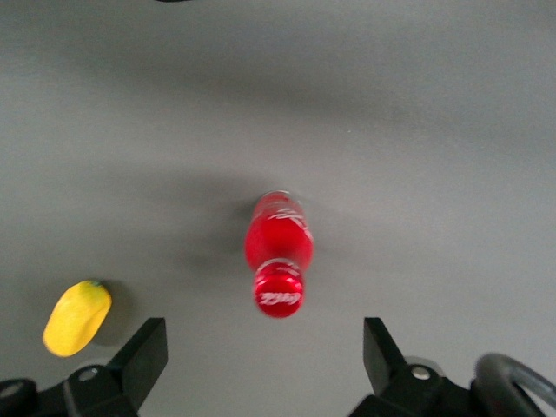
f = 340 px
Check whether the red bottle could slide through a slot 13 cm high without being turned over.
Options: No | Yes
No
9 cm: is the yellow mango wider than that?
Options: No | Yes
No
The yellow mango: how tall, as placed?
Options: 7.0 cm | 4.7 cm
4.7 cm
